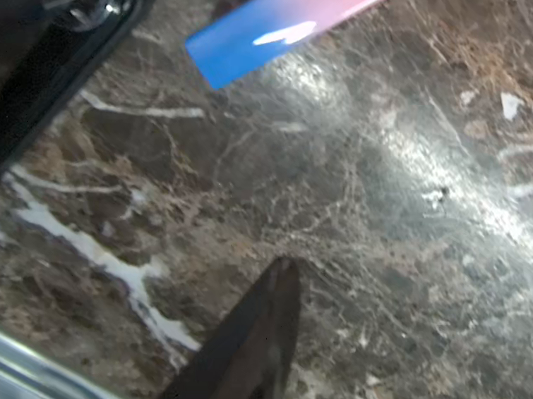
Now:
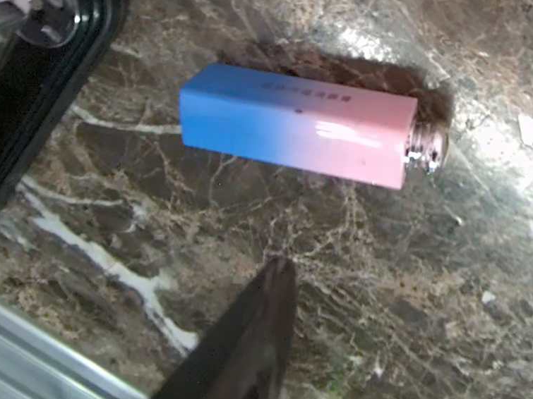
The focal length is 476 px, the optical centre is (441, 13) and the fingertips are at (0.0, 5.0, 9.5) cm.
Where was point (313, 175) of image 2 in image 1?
[318, 152]
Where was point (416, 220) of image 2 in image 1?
[409, 191]
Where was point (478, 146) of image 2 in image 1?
[466, 121]
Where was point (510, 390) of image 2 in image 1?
[482, 348]
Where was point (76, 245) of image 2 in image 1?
[62, 236]
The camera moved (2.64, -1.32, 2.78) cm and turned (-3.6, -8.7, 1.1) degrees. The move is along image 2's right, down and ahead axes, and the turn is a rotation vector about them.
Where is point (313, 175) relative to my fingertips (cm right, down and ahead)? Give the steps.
In image 1: (318, 152)
Lens distortion: small
Corrected for the turn = (318, 152) rotated by (3.6, 8.7, -1.1) degrees = (396, 118)
Parallax in x = 396 − 313 = 83 px
Pixels from centre = 396 − 441 = -45 px
Depth = (focal length × move right − pixels from centre × move ahead) ÷ parallax = (476 × 2.64 − (-45) × 2.78) ÷ 83 = (1256.64 − (-125.1)) ÷ 83 = 1381.74 ÷ 83 = 16.6 cm
Right of the camera ≈ -4.5 cm
Down from the camera ≈ 5.3 cm
From the fingertips = (right, down, depth) − fingertips = (-4.5, 5.3, 16.6) − (0.0, 5.0, 9.5) = (-4.5, 0.3, 7.1) cm
If I closed now, would that point be between the fingertips? no
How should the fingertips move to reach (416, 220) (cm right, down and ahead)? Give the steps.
In image 1: (409, 191)
Lens distortion: small
Corrected for the turn = (409, 191) rotated by (3.6, 8.7, -1.1) degrees = (484, 158)
Parallax in x = 484 − 416 = 68 px
Pixels from centre = 484 − 441 = 43 px
Depth = (focal length × move right − pixels from centre × move ahead) ÷ parallax = (476 × 2.64 − 43 × 2.78) ÷ 68 = (1256.64 − 119.54) ÷ 68 = 1137.1 ÷ 68 = 16.7 cm
Right of the camera ≈ -0.9 cm
Down from the camera ≈ 6.8 cm
From the fingertips = (right, down, depth) − fingertips = (-0.9, 6.8, 16.7) − (0.0, 5.0, 9.5) = (-0.9, 1.8, 7.2) cm
If I closed now, would that point be between the fingertips? no
